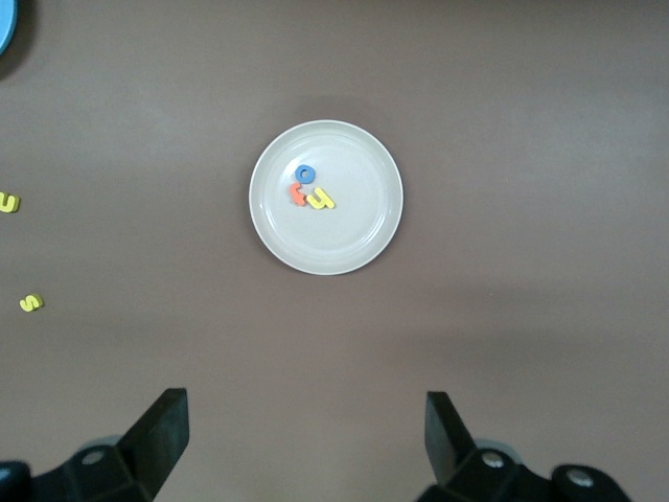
range the beige plate at <355, 235> to the point at <290, 359>: 7.9 inches
range the point at <257, 110> to the point at <247, 397>: 15.8 inches
range the point at <114, 289> to the point at <76, 351>: 4.4 inches
range the point at <633, 22> to the point at <584, 380>: 19.1 inches
the point at <290, 359> camera depth: 22.7 inches
the beige plate at <355, 235> observed depth: 21.5 inches
measured depth of the point at <633, 22>: 20.2 inches
